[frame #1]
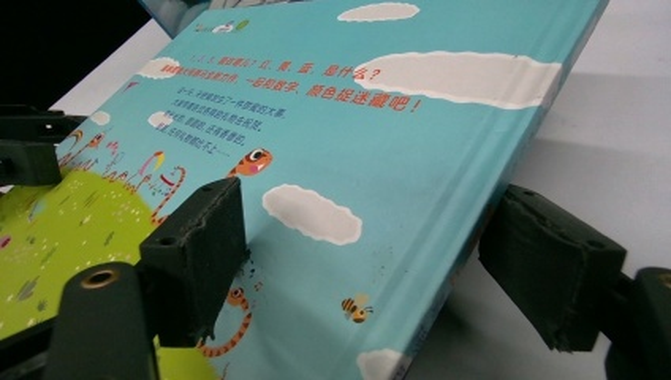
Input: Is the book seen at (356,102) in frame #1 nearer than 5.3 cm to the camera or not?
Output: no
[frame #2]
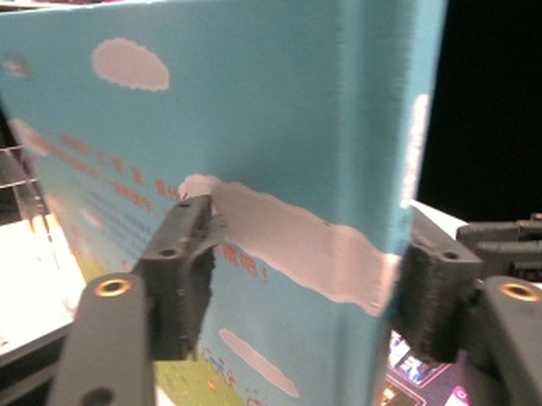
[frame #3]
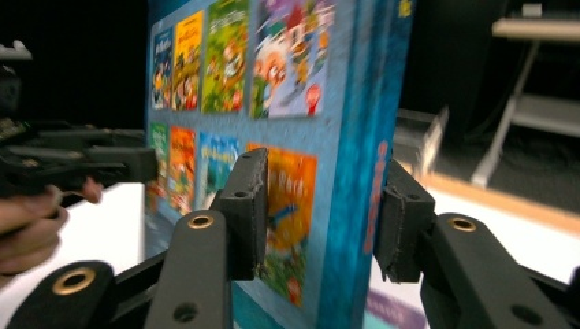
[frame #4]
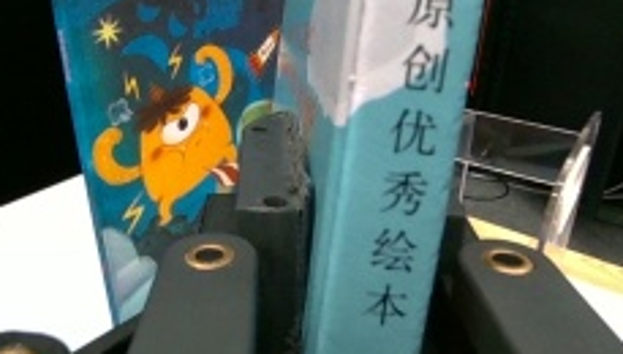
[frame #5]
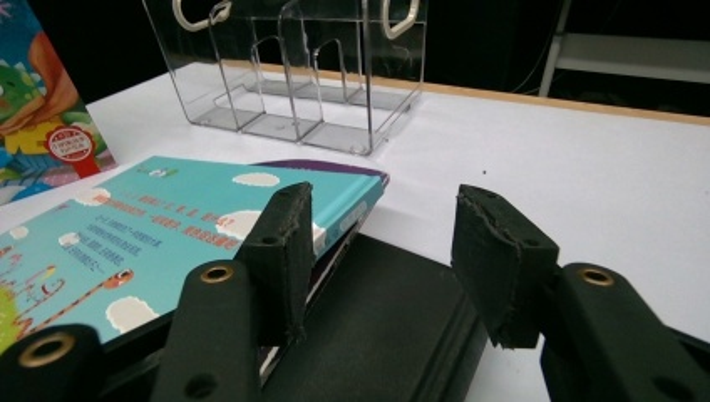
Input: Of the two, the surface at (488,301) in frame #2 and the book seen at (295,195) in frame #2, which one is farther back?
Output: the book seen at (295,195) in frame #2
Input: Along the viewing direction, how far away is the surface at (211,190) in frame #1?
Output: 8.7 cm
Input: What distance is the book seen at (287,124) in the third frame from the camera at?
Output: 10.4 cm
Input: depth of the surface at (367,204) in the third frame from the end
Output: 8.0 cm
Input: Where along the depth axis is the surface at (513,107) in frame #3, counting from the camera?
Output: 152.0 cm
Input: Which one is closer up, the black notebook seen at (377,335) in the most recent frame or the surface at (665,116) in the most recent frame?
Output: the black notebook seen at (377,335) in the most recent frame
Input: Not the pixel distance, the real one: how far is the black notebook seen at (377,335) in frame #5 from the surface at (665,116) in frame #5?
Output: 39.7 cm
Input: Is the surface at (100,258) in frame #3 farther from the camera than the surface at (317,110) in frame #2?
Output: yes
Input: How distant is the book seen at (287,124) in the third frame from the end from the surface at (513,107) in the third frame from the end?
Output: 185.0 cm
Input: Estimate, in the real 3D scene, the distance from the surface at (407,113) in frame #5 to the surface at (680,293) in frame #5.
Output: 27.9 cm
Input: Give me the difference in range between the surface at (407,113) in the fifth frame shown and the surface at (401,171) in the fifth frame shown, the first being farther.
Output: 8.9 cm
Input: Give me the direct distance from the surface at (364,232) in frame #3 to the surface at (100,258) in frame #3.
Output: 40.3 cm
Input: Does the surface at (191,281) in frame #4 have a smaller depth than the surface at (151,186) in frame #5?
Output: yes
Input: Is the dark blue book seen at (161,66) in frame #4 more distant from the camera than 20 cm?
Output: yes
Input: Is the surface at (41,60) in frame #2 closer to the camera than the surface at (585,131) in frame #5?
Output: yes
